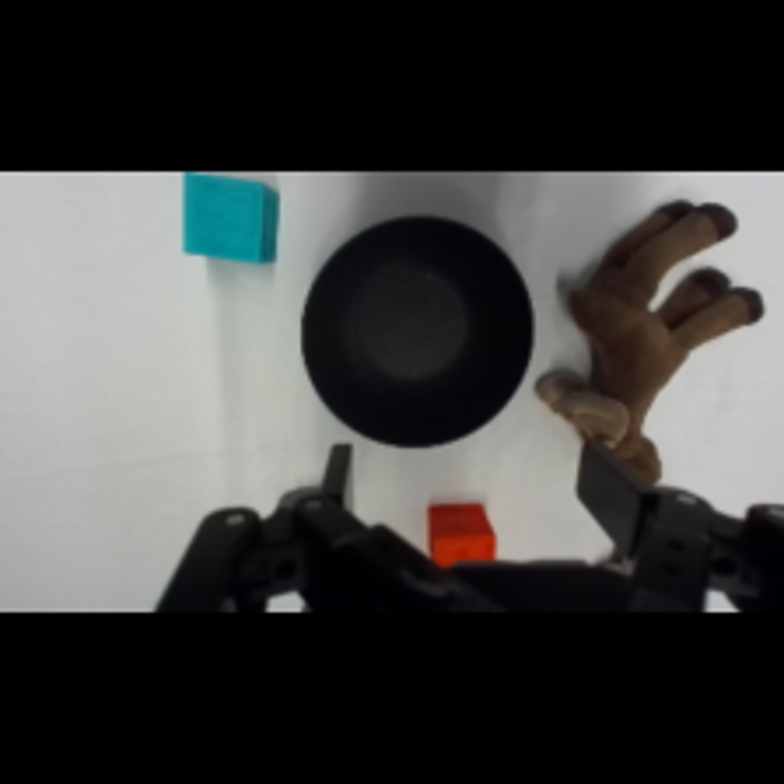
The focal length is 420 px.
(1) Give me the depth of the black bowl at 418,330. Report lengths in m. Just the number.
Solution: 0.383
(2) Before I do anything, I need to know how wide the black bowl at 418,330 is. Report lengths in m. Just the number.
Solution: 0.176
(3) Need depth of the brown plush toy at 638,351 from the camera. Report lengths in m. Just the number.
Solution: 0.338
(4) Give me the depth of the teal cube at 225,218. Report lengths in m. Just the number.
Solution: 0.317
